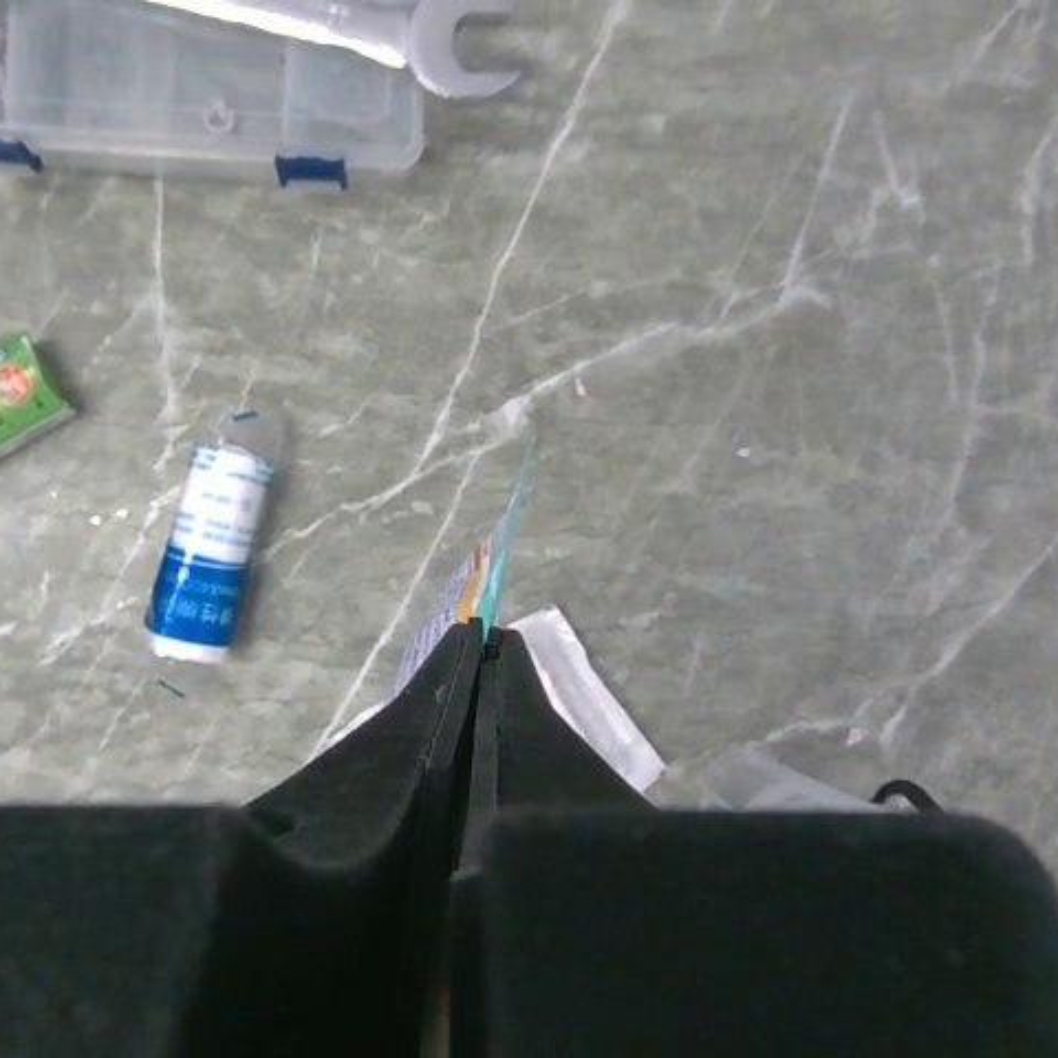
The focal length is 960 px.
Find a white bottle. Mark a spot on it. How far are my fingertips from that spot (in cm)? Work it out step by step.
Where the fingertips would meet: at (483, 645), depth ≈ 14.9 cm
White bottle: at (195, 611), depth ≈ 36.0 cm
Ahead = object depth - fingertip depth = 36.0 - 14.9 = 21.1 cm
Right of the fingertips ≈ -11.7 cm
Down from the fingertips ≈ 1.4 cm
Total distance = √(ahead² + right² + down²) = √(21.1² + (-11.7)² + 1.4²) = 24.2 cm
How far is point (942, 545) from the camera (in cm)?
42.9
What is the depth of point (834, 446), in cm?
42.5
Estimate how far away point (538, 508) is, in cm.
40.9
